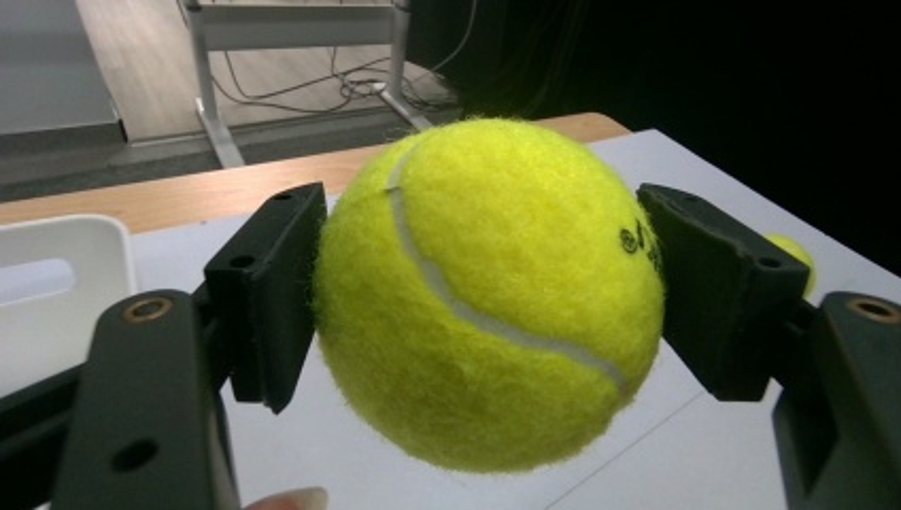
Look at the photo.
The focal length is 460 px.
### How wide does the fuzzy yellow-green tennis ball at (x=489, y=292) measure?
~5.5 centimetres

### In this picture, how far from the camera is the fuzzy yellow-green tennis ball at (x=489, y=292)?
~5.9 centimetres

